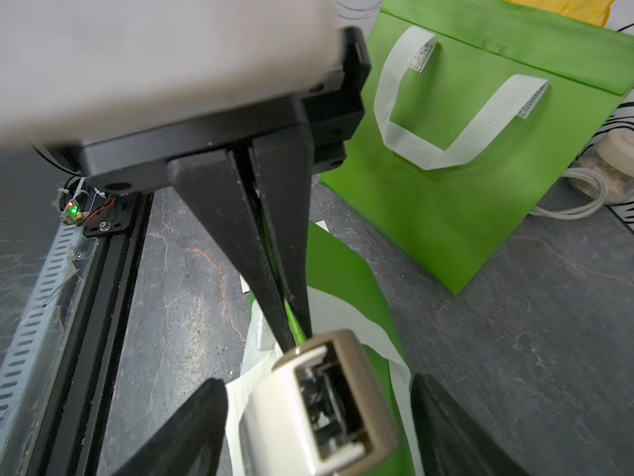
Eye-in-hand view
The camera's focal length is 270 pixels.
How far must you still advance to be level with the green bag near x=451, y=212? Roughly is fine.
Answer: about 21 cm
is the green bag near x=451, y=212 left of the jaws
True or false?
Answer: false
